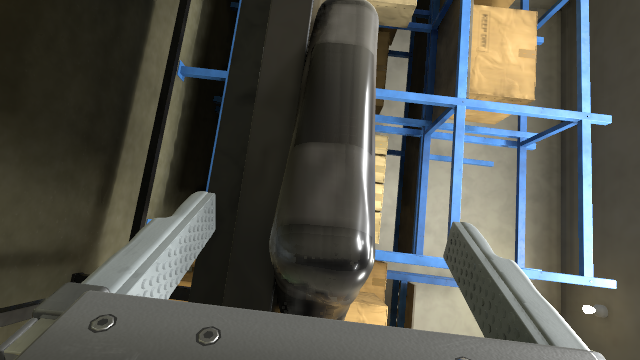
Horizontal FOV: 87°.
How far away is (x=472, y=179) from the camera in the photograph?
3176 mm

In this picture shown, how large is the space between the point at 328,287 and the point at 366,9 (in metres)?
0.183

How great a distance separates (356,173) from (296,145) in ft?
0.109

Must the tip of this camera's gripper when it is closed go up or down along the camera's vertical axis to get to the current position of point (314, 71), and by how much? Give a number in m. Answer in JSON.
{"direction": "up", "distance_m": 0.083}

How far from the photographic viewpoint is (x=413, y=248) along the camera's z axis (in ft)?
7.166

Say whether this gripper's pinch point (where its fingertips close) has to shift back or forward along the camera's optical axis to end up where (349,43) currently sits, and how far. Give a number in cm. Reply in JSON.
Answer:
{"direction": "forward", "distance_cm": 4.1}

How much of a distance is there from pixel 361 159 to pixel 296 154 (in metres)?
0.030

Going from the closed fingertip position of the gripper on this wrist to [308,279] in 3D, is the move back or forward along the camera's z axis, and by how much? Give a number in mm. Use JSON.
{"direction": "back", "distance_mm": 30}

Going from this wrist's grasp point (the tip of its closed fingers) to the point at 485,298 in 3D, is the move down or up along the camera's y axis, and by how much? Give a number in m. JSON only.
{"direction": "down", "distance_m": 0.020}

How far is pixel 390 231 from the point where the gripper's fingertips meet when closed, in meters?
3.029

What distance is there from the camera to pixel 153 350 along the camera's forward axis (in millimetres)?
62

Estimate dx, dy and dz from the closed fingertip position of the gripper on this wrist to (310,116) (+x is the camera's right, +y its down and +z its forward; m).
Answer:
(-0.010, -0.053, 0.007)

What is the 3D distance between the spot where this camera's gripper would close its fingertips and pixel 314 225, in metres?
0.029

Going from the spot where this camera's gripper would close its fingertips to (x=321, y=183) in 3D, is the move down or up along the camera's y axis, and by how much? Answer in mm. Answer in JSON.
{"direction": "up", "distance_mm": 20}

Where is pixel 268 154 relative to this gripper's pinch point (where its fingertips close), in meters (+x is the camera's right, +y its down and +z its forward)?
(-0.036, -0.037, 0.042)

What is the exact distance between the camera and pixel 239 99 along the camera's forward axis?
1.002ft

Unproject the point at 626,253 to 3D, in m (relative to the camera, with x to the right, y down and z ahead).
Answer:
(2.184, 0.524, 2.420)

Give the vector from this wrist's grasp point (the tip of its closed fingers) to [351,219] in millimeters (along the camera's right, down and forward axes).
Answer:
(7, -6, -26)

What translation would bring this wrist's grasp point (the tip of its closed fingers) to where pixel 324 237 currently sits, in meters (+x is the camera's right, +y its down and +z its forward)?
(-0.004, 0.001, -0.031)

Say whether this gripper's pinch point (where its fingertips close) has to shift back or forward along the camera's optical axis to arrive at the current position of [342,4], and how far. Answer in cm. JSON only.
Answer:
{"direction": "forward", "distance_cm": 6.4}
